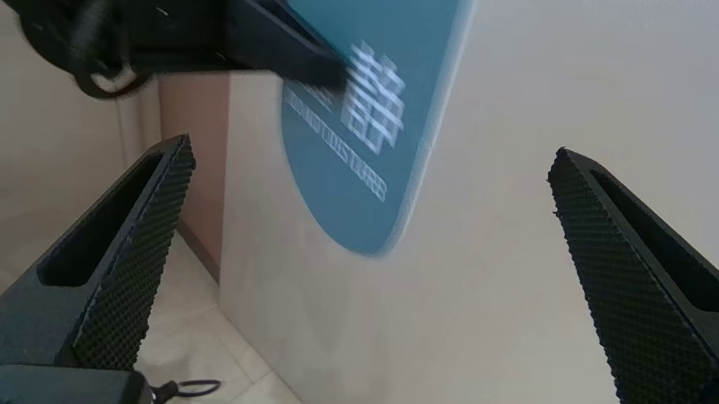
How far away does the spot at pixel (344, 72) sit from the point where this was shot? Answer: Estimated at 5.5 in.
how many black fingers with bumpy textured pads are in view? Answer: two of them
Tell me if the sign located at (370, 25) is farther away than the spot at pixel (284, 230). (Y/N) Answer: N
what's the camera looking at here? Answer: A pale wall with a rounded blue sign on it, a light tiled floor at the lower left, and black gripper parts in the foreground.
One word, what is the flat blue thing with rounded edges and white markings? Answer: Sign
